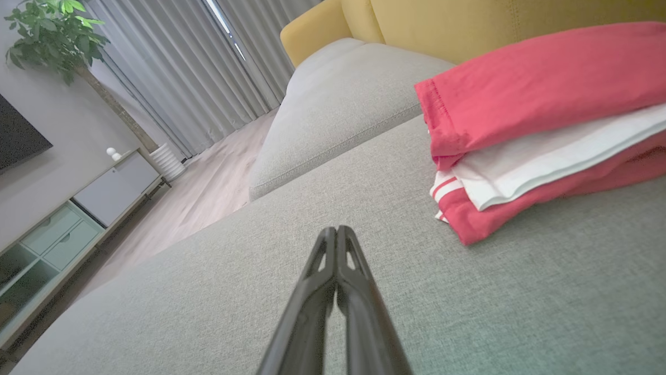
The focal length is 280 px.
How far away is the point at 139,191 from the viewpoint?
2502mm

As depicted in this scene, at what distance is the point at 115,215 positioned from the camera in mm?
2164

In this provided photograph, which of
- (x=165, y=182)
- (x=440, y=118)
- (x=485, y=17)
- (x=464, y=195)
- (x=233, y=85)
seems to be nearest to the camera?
(x=464, y=195)

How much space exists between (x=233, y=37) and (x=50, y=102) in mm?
1900

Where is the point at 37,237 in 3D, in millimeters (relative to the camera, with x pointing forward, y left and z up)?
(1614, 1839, -305)

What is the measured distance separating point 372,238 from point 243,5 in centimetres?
371.1

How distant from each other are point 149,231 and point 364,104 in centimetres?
207.7

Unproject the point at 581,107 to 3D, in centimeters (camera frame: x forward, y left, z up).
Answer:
(15.6, -14.2, 4.6)

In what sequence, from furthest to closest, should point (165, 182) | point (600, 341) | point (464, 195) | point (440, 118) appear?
1. point (165, 182)
2. point (440, 118)
3. point (464, 195)
4. point (600, 341)

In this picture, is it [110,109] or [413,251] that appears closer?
[413,251]

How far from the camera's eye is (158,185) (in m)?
3.08

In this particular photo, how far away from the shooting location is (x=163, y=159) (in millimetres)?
3071

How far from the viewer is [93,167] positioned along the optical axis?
2553 mm

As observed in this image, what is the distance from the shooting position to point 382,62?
2.716 ft

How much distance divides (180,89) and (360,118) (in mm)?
3674

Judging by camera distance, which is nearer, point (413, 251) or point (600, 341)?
point (600, 341)

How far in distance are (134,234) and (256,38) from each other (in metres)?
2.49

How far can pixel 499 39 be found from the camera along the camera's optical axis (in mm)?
492

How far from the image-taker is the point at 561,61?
0.19m

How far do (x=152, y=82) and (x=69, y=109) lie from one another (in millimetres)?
1046

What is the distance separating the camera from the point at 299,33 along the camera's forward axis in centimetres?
257.0

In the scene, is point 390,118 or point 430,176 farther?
point 390,118

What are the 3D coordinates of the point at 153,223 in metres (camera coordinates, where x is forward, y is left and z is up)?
(2.122, 1.408, -0.282)
